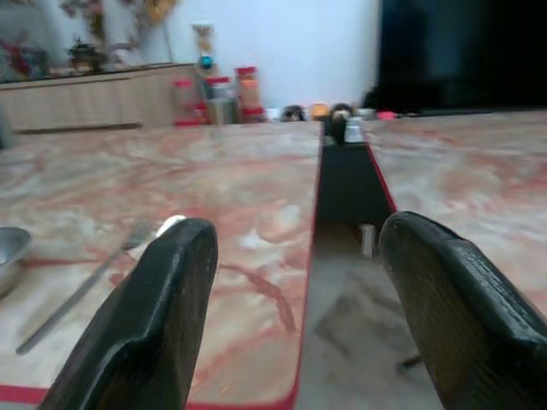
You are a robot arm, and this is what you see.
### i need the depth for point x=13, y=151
About 807 mm from the camera.

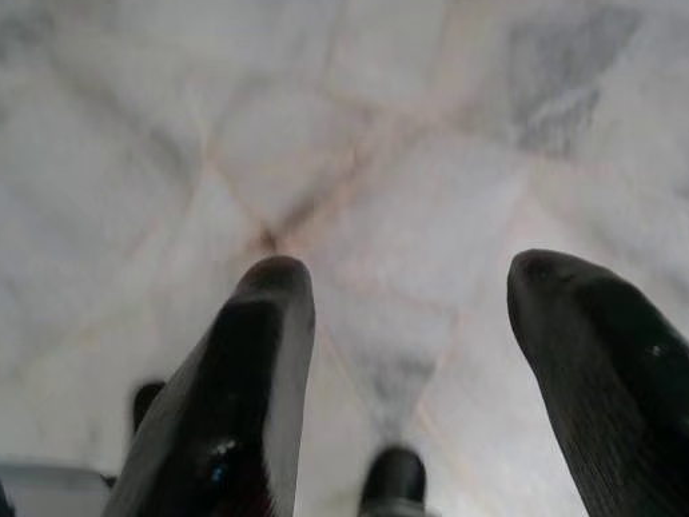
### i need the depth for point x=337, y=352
About 647 mm from the camera.

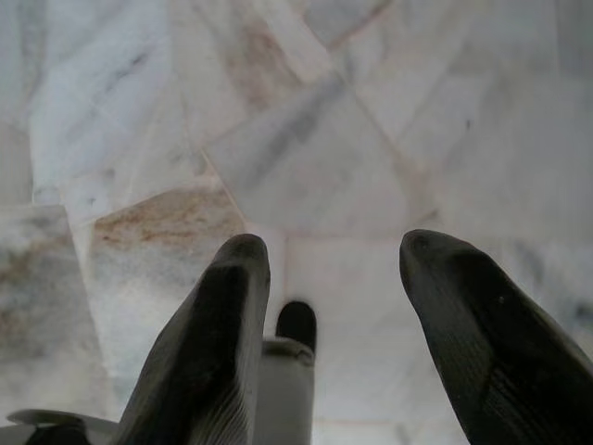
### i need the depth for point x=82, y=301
About 684 mm from the camera.

